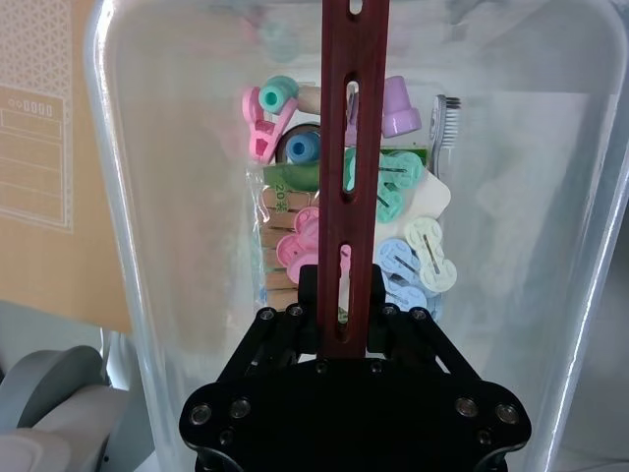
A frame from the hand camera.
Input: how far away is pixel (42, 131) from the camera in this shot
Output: Pixel (42, 131) is at a depth of 46.9 cm.
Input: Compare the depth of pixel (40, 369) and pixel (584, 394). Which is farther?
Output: Between pixel (40, 369) and pixel (584, 394), the object deeper in the scene is pixel (584, 394).
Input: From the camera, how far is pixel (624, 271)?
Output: Pixel (624, 271) sits 103.1 cm from the camera.
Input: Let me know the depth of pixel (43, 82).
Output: The estimated depth of pixel (43, 82) from the camera is 45.0 cm.
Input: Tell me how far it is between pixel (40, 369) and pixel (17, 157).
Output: Pixel (40, 369) and pixel (17, 157) are 29.5 cm apart.
